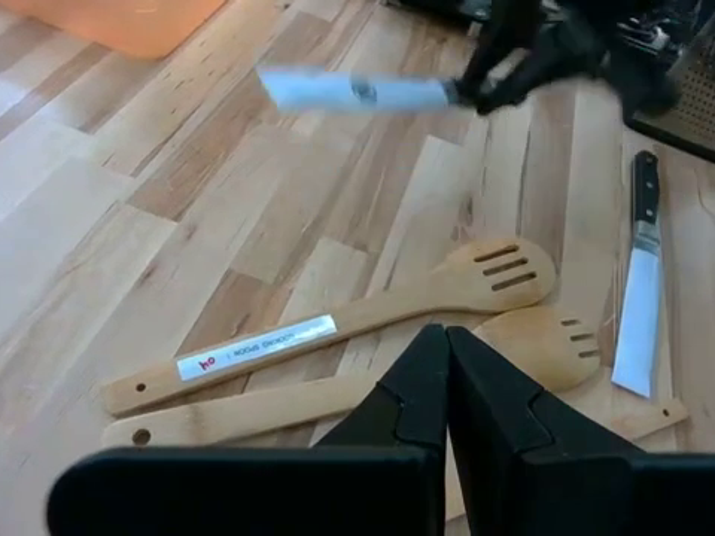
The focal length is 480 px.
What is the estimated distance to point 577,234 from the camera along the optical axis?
381 mm

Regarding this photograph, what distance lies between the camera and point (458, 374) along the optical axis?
8.3 centimetres

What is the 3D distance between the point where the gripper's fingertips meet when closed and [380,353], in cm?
19.3

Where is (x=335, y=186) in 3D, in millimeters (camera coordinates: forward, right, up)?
(370, -15, 61)

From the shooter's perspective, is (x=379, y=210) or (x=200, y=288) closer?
(x=200, y=288)

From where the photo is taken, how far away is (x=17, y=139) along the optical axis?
34.7 centimetres

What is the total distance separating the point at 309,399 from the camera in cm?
27.2

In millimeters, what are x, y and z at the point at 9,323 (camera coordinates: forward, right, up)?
(276, -187, -30)

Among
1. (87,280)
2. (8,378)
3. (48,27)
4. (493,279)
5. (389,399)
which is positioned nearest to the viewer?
(389,399)

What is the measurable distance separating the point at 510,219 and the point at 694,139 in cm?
26.3

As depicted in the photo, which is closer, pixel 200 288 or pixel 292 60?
pixel 200 288

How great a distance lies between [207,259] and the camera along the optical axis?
31.7cm

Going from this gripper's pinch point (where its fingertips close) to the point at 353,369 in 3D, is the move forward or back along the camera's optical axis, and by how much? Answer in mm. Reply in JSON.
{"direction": "forward", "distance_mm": 181}

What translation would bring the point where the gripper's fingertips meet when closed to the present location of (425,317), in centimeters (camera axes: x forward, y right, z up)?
(20.9, 2.6, -1.3)

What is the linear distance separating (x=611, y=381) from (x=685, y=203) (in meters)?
0.231

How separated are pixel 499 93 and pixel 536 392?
0.293 metres

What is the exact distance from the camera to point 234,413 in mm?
265

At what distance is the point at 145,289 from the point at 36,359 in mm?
64

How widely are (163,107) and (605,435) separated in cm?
40.2

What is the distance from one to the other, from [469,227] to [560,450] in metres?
0.325

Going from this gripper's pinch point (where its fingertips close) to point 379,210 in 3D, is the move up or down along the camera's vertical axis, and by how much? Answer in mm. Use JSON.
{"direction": "up", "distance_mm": 63}

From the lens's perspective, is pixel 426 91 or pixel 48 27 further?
pixel 48 27

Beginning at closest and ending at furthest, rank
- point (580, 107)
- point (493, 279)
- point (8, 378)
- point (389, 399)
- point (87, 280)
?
point (389, 399) → point (8, 378) → point (87, 280) → point (493, 279) → point (580, 107)

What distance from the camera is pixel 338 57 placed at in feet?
1.515

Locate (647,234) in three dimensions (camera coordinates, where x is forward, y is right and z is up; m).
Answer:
(0.382, 0.243, 0.028)

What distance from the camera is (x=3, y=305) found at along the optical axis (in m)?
0.281

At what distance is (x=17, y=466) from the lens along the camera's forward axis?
0.238 m
